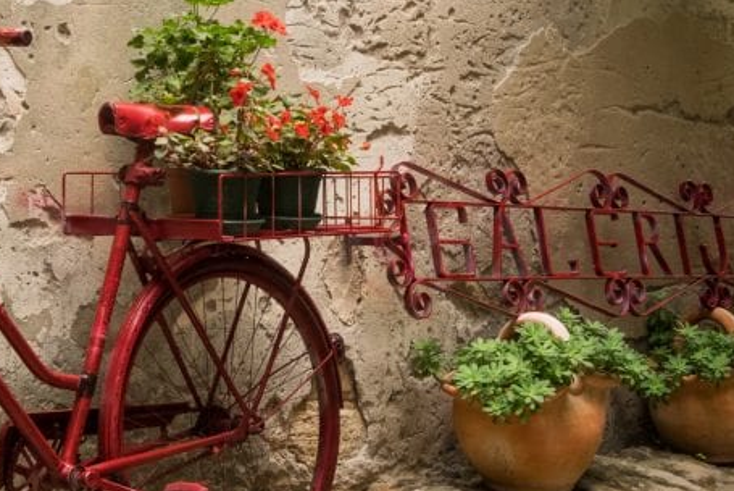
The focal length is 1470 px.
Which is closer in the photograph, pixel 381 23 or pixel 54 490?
pixel 54 490

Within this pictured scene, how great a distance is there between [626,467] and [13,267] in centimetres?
239

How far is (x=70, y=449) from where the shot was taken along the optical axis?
10.4ft

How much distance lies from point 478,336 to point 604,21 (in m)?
1.25

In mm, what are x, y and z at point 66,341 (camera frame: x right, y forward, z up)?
(-731, 3567, -234)

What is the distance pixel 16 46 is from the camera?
122 inches

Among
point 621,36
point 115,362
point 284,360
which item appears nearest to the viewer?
point 115,362

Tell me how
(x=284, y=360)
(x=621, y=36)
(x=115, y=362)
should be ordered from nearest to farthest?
(x=115, y=362), (x=284, y=360), (x=621, y=36)

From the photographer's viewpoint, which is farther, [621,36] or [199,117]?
[621,36]

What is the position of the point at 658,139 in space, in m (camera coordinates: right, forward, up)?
(1.08, 5.50, 0.39)

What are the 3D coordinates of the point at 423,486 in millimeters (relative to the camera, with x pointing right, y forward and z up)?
(172, 4541, -738)

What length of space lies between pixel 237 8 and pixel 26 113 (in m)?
0.76

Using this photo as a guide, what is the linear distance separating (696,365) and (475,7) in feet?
4.93

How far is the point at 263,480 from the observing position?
4.04 m

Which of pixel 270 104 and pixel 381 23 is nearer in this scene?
pixel 270 104

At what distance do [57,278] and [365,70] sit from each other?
1.25 m

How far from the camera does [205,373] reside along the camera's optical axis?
148 inches

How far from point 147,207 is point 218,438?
0.66m

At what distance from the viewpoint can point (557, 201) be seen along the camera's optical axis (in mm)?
5049

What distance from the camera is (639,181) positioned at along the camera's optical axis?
540 cm

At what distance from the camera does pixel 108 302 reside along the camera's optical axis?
3.32 meters

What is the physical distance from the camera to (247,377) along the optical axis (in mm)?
3960

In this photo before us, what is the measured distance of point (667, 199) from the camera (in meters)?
5.32
